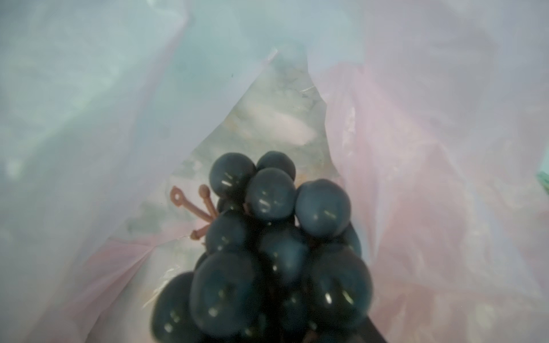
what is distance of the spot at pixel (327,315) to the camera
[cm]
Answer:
5.8cm
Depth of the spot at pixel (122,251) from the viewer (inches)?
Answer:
6.1in
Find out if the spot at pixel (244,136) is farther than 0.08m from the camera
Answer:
yes
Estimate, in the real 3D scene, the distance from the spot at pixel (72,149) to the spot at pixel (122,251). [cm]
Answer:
9.7cm
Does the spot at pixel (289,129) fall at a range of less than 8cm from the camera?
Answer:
no
